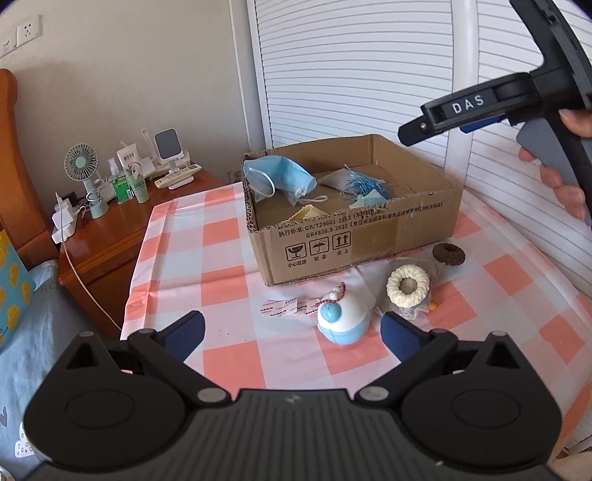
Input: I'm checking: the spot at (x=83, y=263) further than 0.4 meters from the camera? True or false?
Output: True.
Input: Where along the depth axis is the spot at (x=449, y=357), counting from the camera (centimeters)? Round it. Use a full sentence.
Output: The spot at (x=449, y=357) is at a depth of 8 centimeters.
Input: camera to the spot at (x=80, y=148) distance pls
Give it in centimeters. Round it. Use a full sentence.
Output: The camera sees the spot at (x=80, y=148) at a depth of 54 centimeters.
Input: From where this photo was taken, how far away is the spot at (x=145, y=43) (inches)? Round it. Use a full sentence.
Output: The spot at (x=145, y=43) has a depth from the camera of 25 inches.
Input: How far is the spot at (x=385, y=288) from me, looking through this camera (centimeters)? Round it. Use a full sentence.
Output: Measured from the camera, the spot at (x=385, y=288) is 29 centimeters away.
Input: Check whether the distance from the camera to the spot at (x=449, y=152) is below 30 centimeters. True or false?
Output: False.
